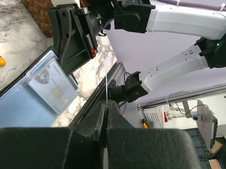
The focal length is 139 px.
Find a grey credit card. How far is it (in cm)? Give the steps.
Position in the image: (53, 86)
Opposite edges: (43, 99), (66, 76)
Size in the image = sqrt((66 - 43)^2 + (99 - 76)^2) = 33 px
Physical size ≈ 5.7 cm
Depth = focal length * physical size / size in the image = 139 * 5.7 / 33 = 24.0 cm
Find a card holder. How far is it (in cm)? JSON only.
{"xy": [16, 105], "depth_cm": 19.4}
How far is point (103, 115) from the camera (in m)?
0.099
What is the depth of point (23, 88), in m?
0.196
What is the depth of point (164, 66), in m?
0.423
